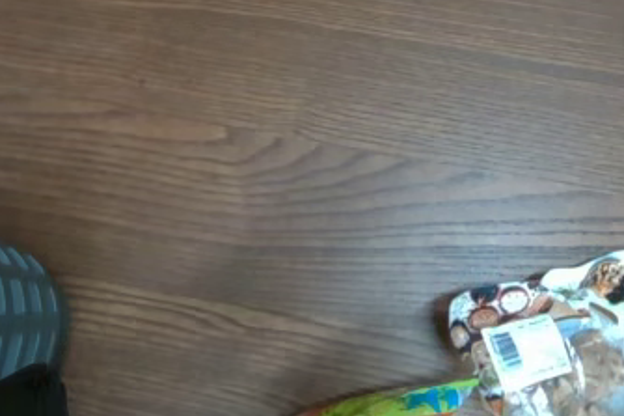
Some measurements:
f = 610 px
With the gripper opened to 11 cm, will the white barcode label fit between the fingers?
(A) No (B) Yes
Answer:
B
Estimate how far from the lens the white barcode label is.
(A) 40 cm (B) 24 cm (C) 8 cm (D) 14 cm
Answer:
A
